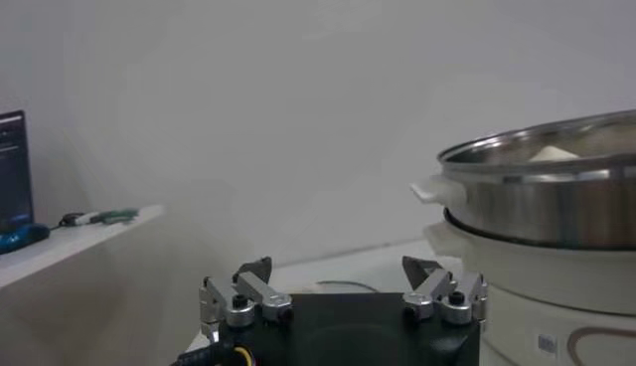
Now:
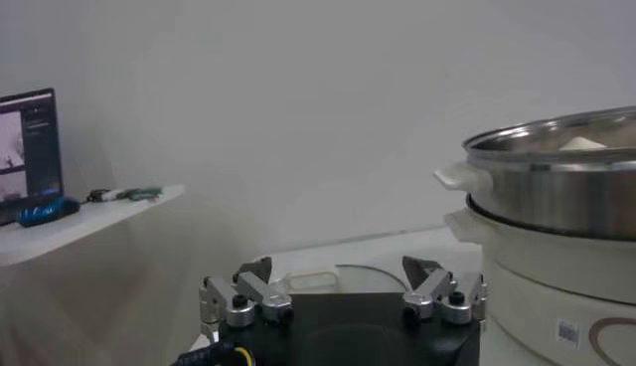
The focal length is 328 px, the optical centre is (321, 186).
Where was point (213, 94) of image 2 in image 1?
[190, 113]
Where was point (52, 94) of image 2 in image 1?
[22, 117]
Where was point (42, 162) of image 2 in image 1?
[10, 187]
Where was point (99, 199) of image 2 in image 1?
[73, 223]
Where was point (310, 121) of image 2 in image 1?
[290, 137]
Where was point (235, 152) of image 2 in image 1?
[214, 170]
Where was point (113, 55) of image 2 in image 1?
[87, 75]
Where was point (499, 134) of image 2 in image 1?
[473, 146]
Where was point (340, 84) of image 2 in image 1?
[318, 99]
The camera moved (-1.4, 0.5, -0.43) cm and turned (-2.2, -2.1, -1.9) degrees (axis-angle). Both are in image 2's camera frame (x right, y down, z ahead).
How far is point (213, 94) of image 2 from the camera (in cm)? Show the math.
Match in image 1: (190, 113)
Lens distortion: small
With the camera's turn undone = (190, 113) rotated by (2.2, 2.1, 1.9) degrees = (205, 97)
Shift in x = 205 − 213 = -8 px, too small to triangulate
Estimated depth ≈ 72.0 cm
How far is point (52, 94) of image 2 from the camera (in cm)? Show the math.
Match in image 1: (22, 117)
Lens distortion: small
With the camera's turn undone = (22, 117) rotated by (2.2, 2.1, 1.9) degrees = (43, 97)
Shift in x = 43 − 52 = -9 px, too small to triangulate
Estimated depth ≈ 66.6 cm
